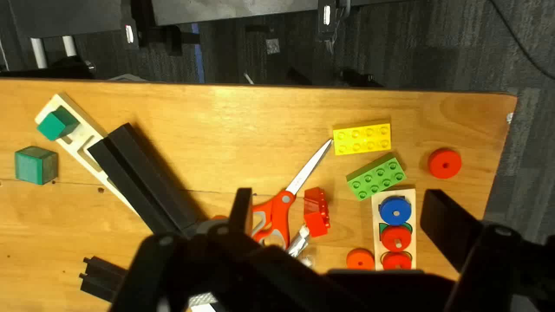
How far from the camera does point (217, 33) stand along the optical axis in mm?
1225

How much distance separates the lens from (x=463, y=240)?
127mm

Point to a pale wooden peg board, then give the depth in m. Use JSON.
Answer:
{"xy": [378, 232], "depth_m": 0.420}

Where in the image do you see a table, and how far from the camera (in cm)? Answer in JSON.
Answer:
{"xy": [242, 112], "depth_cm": 39.9}

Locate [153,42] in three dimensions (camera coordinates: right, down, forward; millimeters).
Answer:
(-165, -151, 416)

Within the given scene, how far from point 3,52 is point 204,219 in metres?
1.554

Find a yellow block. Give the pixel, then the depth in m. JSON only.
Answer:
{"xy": [362, 139], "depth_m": 0.369}

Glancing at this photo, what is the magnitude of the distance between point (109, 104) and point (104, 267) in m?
0.266

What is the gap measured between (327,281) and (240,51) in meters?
1.260

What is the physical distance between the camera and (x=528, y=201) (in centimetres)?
132.5

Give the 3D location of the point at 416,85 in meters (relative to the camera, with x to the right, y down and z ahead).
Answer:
(0.525, -0.279, 1.217)

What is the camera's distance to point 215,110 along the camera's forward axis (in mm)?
403

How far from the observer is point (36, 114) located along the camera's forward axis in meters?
0.433

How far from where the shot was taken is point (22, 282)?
54.8 centimetres

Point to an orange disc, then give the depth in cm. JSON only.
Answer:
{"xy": [360, 258], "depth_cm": 44.0}

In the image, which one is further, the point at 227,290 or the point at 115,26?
the point at 115,26

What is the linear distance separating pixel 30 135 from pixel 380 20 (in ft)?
3.615

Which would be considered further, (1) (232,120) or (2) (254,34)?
(2) (254,34)

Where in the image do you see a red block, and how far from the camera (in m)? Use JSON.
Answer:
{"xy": [315, 212], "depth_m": 0.366}

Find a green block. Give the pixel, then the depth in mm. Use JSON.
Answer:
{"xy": [376, 177], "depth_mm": 385}

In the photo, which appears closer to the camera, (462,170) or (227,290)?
(227,290)

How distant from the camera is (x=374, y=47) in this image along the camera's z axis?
1185 mm

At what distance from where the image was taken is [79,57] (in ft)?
4.454
